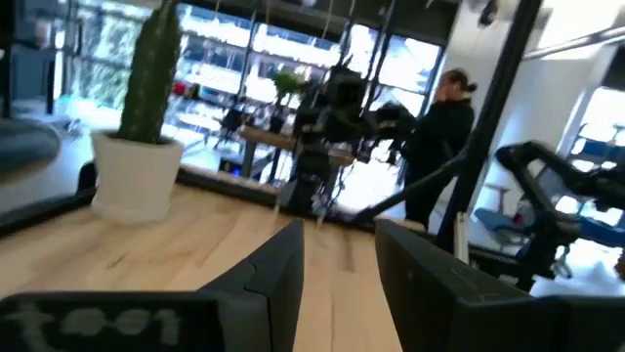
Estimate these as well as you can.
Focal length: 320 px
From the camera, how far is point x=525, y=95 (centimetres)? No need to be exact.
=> 272
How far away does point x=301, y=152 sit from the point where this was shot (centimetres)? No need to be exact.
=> 73
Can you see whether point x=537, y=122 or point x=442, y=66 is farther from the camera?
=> point x=442, y=66
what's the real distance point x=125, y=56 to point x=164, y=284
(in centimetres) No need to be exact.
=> 428
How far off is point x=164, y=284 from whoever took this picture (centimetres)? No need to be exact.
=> 40
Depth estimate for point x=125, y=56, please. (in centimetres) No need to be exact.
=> 377
